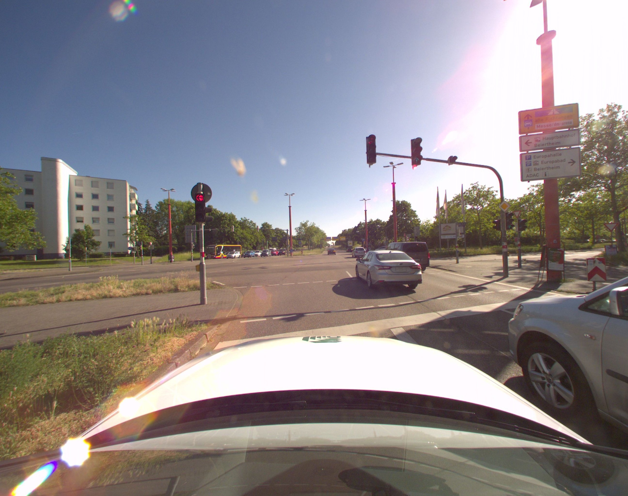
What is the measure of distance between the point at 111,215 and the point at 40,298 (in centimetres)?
6243

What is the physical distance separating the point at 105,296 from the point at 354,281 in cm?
961

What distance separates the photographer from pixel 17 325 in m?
5.37

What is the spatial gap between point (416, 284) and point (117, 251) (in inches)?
2761

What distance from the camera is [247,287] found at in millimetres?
9762

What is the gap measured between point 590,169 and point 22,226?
231ft

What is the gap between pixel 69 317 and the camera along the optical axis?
586cm

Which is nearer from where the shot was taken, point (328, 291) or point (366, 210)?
point (328, 291)

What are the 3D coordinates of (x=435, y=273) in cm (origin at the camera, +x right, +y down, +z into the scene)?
(670, 151, 1349)

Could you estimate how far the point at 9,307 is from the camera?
742 cm

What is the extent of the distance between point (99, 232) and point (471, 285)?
7259cm

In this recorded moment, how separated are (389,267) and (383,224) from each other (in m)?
67.9

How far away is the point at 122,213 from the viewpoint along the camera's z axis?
5664 centimetres

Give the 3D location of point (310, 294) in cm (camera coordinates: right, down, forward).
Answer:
(-27, 164, 814)

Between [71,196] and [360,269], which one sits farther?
[71,196]

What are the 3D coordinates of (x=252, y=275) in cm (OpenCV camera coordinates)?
(-396, 170, 1414)

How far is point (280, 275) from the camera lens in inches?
548

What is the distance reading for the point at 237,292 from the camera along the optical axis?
29.1 feet

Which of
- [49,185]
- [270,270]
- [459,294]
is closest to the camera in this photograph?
[459,294]

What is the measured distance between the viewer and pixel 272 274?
47.3 ft

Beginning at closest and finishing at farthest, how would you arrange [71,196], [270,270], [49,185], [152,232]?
1. [270,270]
2. [49,185]
3. [71,196]
4. [152,232]

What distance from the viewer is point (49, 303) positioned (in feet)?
25.7

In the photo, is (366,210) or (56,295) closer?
(56,295)
